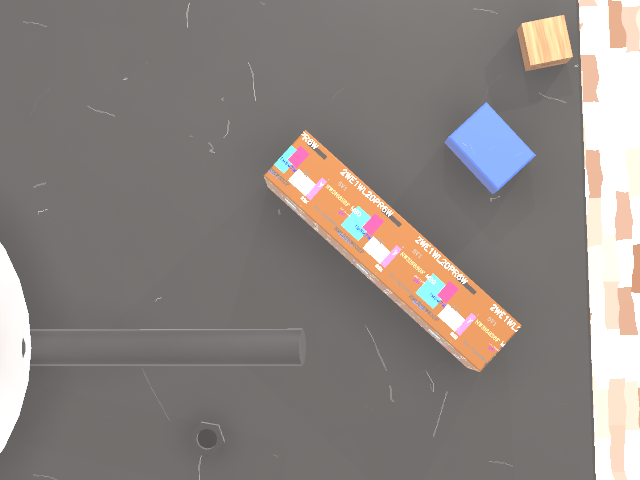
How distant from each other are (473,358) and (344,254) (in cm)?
11.6

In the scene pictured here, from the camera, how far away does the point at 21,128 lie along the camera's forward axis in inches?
44.65

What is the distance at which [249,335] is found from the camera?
41.78 inches

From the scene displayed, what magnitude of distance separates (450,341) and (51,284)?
0.871ft

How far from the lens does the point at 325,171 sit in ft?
3.409

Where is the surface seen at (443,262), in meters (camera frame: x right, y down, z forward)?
(0.072, 0.013, 1.037)

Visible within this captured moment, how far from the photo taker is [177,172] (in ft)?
3.717

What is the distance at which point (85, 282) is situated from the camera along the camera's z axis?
113.0cm

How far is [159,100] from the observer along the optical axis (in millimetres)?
1135

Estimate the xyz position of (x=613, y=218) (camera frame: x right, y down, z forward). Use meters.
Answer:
(0.328, -0.024, 1.990)

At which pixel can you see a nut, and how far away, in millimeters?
(198,446), 1115 millimeters

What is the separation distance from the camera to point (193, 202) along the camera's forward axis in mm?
1132

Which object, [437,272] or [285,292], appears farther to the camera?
[285,292]

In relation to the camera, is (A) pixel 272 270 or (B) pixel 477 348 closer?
(B) pixel 477 348

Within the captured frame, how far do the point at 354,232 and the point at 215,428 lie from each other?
0.553 ft

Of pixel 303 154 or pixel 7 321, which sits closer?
pixel 303 154

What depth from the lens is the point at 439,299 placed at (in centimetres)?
103.6

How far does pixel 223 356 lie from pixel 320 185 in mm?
119
